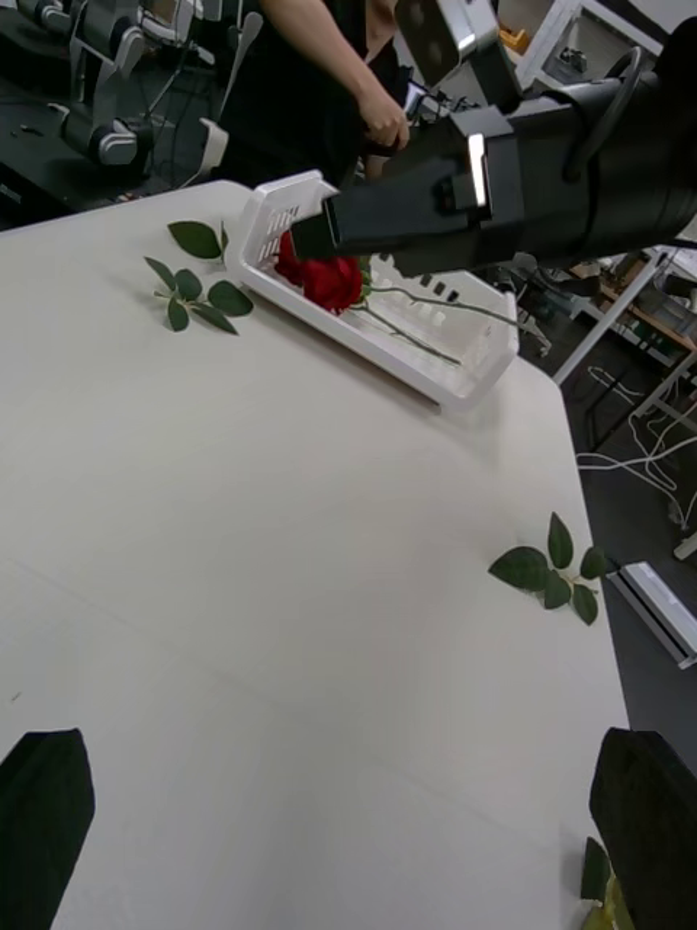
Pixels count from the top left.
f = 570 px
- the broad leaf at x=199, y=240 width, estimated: 51 mm
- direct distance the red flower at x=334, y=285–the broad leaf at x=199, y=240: 183 mm
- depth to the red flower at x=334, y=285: 759 mm
